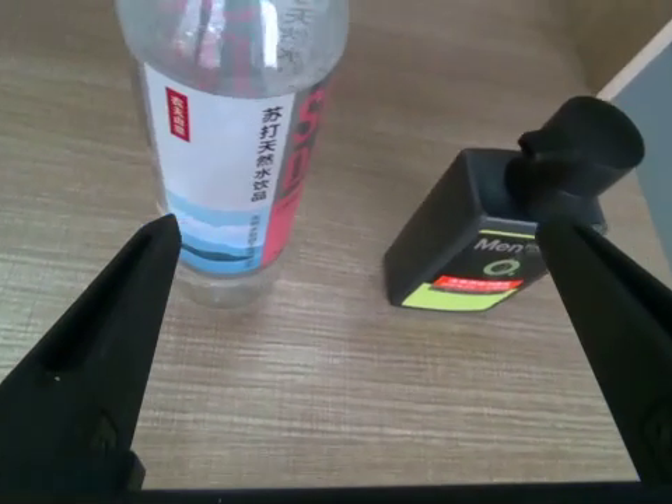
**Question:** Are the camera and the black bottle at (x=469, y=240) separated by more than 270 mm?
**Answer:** no

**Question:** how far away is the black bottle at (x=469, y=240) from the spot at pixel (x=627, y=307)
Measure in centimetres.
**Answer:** 9.5

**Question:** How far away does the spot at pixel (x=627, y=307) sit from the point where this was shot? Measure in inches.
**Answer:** 3.4

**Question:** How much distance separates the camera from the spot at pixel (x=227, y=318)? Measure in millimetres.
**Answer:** 220

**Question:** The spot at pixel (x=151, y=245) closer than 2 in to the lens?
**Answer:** no

